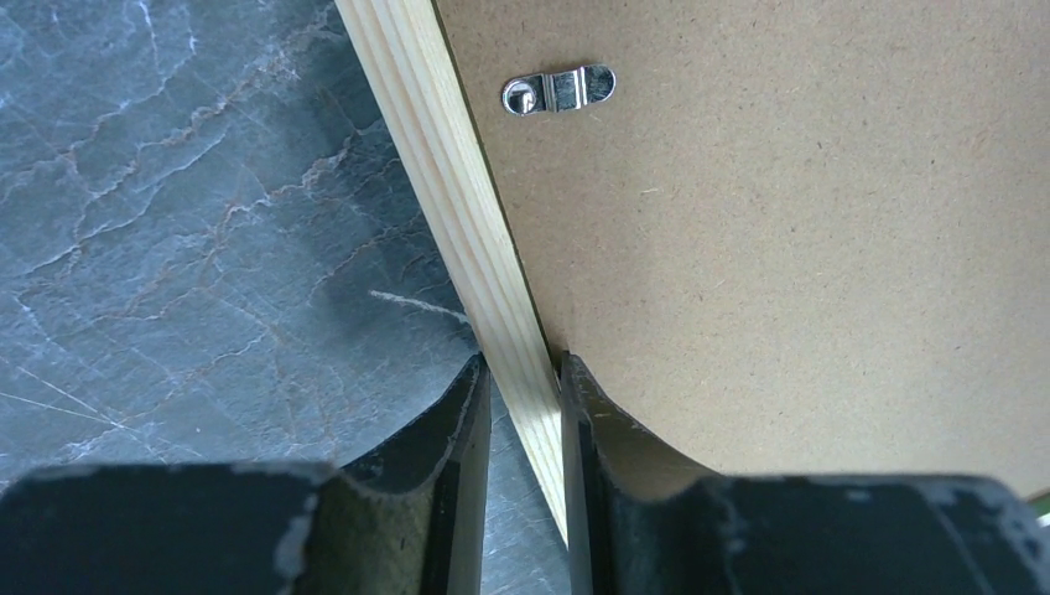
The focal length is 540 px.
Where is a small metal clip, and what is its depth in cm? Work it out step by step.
Pixel: (559, 92)
Opposite edges: (503, 100), (614, 81)
Size in the image = √((614 - 503)² + (100 - 81)²) = 113 px
Physical size ≈ 2.5 cm
Distance from the camera = focal length · physical size / size in the image = 540 · 2.5 / 113 = 11.9 cm
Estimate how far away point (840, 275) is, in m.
0.17
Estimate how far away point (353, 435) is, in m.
0.16
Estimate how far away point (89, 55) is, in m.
0.10
